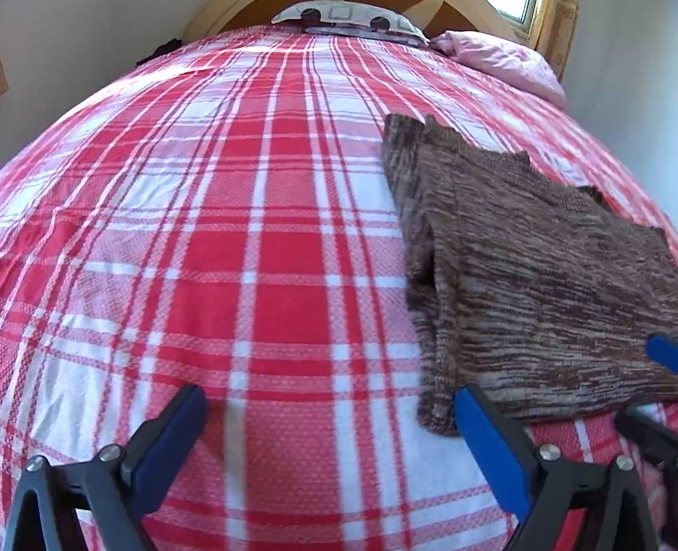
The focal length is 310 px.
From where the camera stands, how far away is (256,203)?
18.7cm

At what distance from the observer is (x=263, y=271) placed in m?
0.151

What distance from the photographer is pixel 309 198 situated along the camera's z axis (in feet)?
0.639

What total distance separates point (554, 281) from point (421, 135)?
0.154 m

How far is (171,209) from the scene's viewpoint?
0.176 meters

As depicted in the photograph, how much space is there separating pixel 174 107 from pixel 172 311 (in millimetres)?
311

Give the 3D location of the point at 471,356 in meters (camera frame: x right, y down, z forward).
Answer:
(0.059, 0.035, 0.124)

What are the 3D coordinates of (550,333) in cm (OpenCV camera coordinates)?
(12.0, 3.0, 14.3)

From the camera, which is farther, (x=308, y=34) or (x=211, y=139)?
(x=308, y=34)

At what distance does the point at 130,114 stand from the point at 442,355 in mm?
429

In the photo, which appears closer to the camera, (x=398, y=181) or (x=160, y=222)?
(x=160, y=222)

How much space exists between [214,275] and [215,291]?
0.010 meters

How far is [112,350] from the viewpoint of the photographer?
4.25 inches

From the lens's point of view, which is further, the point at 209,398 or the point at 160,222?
the point at 160,222

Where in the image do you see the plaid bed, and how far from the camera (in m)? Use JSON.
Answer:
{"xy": [235, 279], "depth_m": 0.145}

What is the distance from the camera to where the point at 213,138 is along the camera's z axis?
0.790ft

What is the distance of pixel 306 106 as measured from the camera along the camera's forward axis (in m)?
0.302

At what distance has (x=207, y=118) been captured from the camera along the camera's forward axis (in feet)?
0.899
